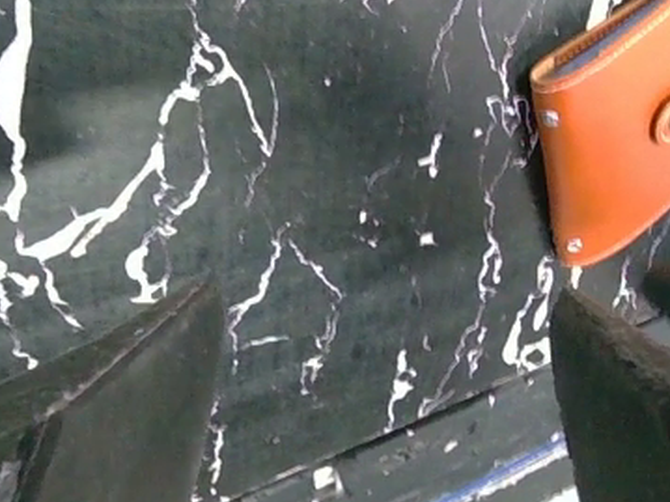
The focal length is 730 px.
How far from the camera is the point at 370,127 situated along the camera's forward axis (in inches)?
8.83

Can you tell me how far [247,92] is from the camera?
0.196m

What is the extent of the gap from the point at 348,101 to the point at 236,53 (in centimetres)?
4.0

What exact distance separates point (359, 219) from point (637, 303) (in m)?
0.215

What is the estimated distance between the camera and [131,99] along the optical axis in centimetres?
18.1

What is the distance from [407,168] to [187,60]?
88mm

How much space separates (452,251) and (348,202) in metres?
0.060

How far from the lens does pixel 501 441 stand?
386mm

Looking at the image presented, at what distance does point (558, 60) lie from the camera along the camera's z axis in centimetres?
24.2

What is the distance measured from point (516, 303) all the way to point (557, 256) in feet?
0.090

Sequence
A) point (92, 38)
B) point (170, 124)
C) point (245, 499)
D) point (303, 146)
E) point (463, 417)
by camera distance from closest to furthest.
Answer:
point (92, 38) < point (170, 124) < point (303, 146) < point (245, 499) < point (463, 417)

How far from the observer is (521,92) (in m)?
0.251

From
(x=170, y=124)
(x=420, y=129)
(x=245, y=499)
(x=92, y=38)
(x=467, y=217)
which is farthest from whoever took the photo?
(x=245, y=499)

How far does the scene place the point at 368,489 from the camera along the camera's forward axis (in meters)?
0.339

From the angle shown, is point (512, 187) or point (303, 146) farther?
point (512, 187)

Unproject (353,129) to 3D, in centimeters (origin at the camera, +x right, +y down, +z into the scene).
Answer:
(0.6, -3.7, 22.1)

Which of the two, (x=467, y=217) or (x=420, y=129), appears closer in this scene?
(x=420, y=129)

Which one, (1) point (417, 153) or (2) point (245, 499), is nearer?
(1) point (417, 153)

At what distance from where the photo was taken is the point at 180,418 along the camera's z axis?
0.117 m

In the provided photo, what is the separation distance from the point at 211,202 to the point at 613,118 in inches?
5.87

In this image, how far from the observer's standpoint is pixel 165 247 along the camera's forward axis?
0.686 feet

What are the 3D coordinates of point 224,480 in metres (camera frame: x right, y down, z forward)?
(-0.040, 0.083, 0.278)

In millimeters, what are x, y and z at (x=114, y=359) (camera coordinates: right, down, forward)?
(-29, 14, 101)
